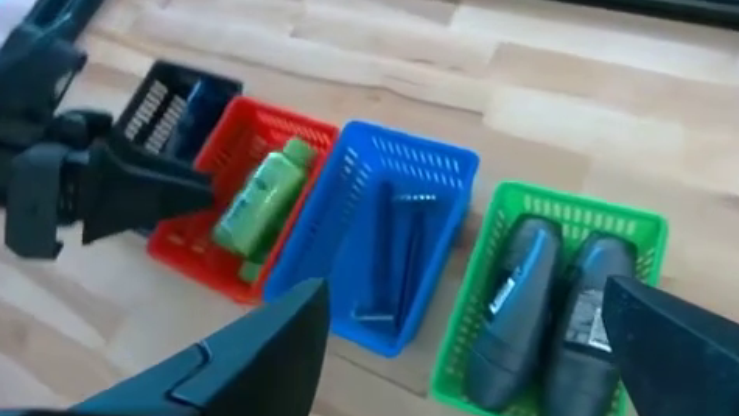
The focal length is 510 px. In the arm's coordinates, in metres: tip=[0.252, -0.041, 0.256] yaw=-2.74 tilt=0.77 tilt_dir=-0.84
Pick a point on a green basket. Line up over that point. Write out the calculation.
Green basket: at (464, 329)
Spot straight below the gripper: (555, 372)
Offset right in the picture ≈ -0.059 m
Offset up in the picture ≈ 0.030 m
Picture right, in the arm's axes = (cos(yaw), sin(yaw)) = (cos(-2.74), sin(-2.74)) = (-0.920, -0.391)
Picture up, in the arm's axes = (-sin(yaw), cos(yaw)) = (0.391, -0.920)
Move = offset right × picture right + offset up × picture up = -0.059 × (-0.920, -0.391) + 0.030 × (0.391, -0.920) = (0.066, -0.005) m
New position = tip + move = (0.252, -0.041) + (0.066, -0.005) = (0.318, -0.046) m
Length of the move = √(0.066² + (-0.005)²) = 0.066 m
Lined up before moving (within 0.02 m)? 0.066 ≥ 0.02, so no
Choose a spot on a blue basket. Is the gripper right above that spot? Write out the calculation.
Blue basket: at (400, 175)
Spot straight below the gripper: (555, 372)
Offset right in the picture ≈ -0.120 m
Offset up in the picture ≈ 0.166 m
Picture right, in the arm's axes = (cos(yaw), sin(yaw)) = (cos(-2.74), sin(-2.74)) = (-0.920, -0.391)
Picture up, in the arm's axes = (-sin(yaw), cos(yaw)) = (0.391, -0.920)
Move = offset right × picture right + offset up × picture up = -0.120 × (-0.920, -0.391) + 0.166 × (0.391, -0.920) = (0.175, -0.106) m
New position = tip + move = (0.252, -0.041) + (0.175, -0.106) = (0.427, -0.147) m
Length of the move = √(0.175² + (-0.106)²) = 0.205 m
Lined up (within 0.02 m)? 0.205 ≥ 0.02, so no
